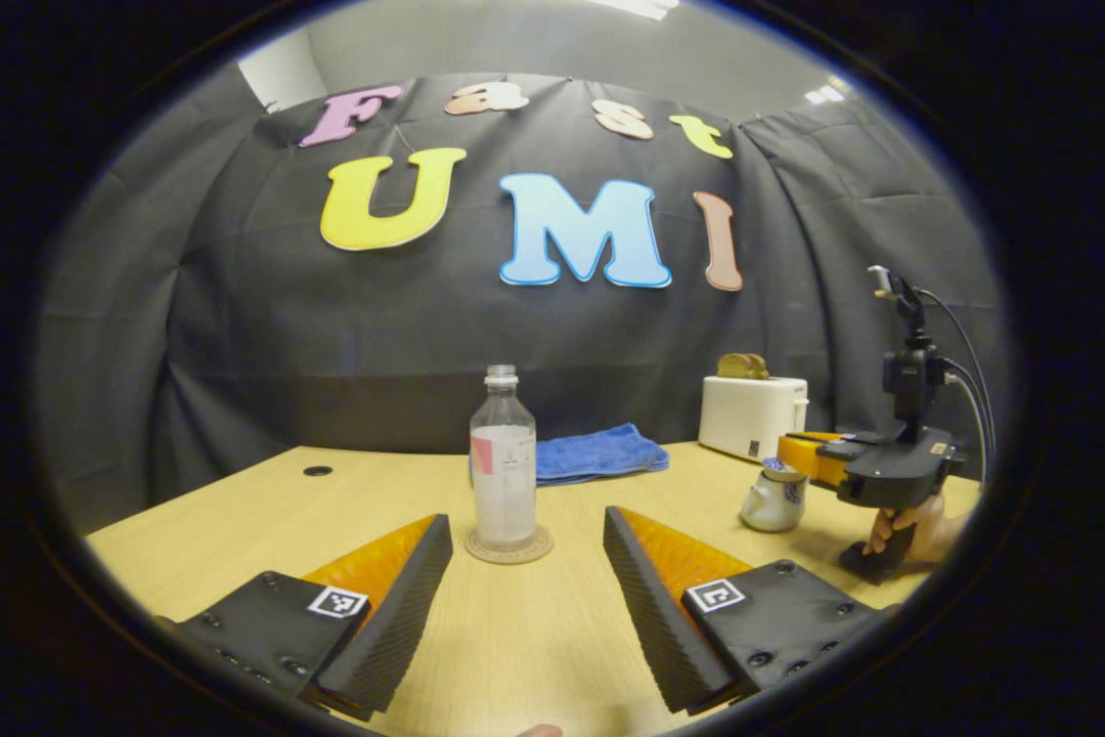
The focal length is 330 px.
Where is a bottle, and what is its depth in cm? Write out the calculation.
Position in the image: (503, 436)
Endpoints: (470, 457), (534, 457)
Size in pixels = 534 − 470 = 64 px
Actual size ≈ 6.2 cm
Depth = focal length × actual size / size in pixels = 330 × 6.2 / 64 = 32.0 cm
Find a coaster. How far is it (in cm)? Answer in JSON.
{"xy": [495, 556], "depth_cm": 30.6}
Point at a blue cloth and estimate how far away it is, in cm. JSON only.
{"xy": [613, 451], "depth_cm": 58.9}
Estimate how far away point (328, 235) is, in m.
0.58
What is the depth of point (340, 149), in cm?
58.4
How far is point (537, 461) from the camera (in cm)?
56.9
